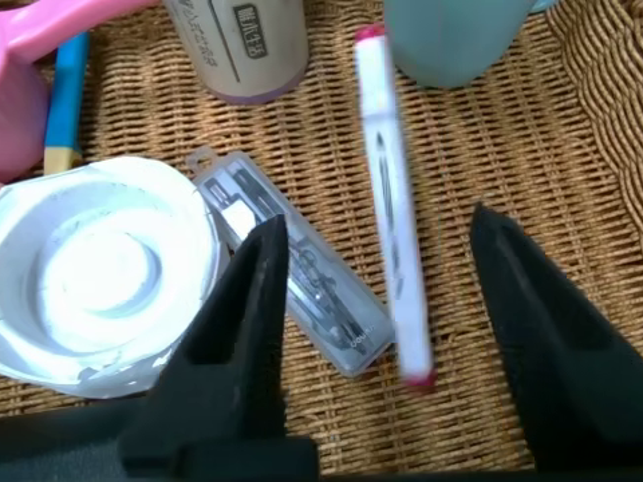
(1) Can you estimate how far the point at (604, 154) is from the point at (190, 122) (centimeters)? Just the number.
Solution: 23.3
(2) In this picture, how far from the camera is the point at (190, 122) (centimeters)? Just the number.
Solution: 24.8
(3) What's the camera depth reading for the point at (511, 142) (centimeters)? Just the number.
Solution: 24.1
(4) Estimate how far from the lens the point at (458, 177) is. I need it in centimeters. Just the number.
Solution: 23.5
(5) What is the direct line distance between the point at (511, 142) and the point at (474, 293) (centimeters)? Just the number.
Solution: 9.1
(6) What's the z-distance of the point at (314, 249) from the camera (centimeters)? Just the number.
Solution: 20.7
